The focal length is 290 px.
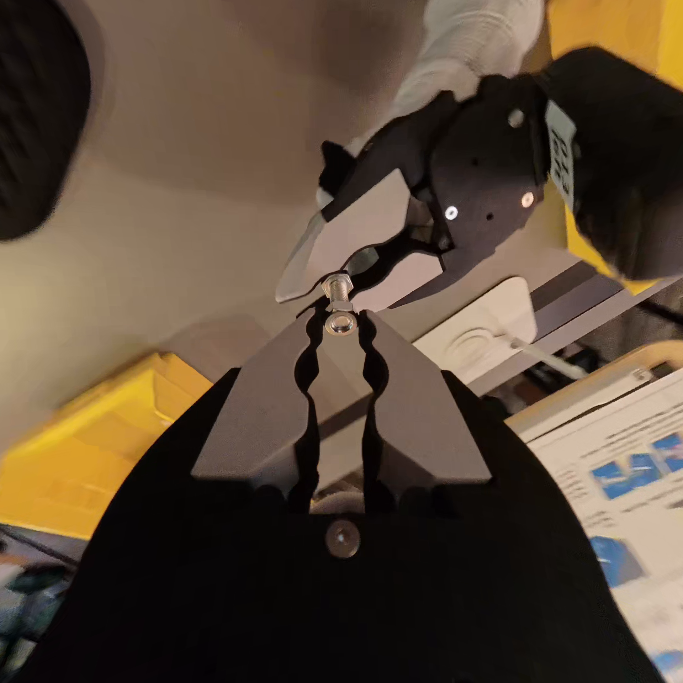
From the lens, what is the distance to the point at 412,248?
6.21 inches

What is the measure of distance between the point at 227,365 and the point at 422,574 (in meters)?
0.362

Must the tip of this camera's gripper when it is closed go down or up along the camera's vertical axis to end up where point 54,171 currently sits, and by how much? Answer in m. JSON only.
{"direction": "up", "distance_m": 0.112}

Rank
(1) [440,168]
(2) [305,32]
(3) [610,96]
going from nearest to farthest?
(3) [610,96], (1) [440,168], (2) [305,32]

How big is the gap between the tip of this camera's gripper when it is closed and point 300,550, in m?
0.116

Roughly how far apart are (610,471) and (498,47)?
1.276 feet

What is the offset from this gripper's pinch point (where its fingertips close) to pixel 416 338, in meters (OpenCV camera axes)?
(0.111, 0.011, 0.275)

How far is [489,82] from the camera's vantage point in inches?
4.65

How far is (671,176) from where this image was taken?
0.233ft

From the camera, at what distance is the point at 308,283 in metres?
0.158

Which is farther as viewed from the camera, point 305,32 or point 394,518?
point 305,32

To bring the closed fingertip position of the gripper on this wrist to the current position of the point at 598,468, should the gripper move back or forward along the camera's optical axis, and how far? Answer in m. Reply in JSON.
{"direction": "forward", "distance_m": 0.155}

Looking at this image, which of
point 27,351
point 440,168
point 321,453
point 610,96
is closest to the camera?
point 610,96

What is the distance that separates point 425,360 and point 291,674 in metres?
0.080

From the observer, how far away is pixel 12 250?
0.245 meters

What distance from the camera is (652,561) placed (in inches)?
11.73

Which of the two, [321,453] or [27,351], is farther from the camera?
[321,453]

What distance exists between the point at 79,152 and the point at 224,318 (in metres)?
0.176

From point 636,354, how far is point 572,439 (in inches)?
4.39

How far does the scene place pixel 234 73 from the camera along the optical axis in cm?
21.6

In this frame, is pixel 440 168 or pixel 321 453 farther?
pixel 321 453

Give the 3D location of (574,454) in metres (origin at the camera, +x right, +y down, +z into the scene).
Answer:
(0.253, 0.122, 0.310)

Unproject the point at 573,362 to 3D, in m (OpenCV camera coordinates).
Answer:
(1.548, 0.139, 1.908)

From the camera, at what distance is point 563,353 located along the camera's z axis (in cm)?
229.4

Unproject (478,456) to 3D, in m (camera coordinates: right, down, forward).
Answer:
(0.032, 0.027, 0.068)

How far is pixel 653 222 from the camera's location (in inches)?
3.03

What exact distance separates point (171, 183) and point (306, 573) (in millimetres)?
299
